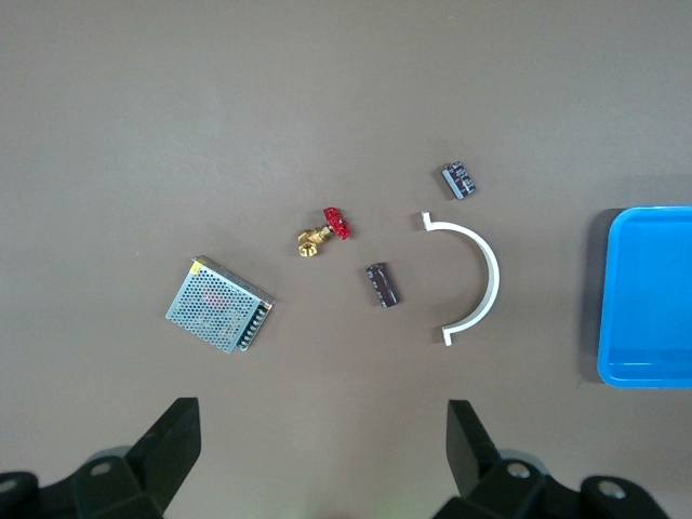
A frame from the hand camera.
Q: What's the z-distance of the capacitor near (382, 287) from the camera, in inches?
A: 24.0
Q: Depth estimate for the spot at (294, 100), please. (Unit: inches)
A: 23.2
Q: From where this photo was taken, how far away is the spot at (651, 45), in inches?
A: 22.1
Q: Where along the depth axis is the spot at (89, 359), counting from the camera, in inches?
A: 26.1
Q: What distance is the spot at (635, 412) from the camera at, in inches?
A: 25.5
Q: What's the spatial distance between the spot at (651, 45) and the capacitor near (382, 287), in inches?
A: 19.2
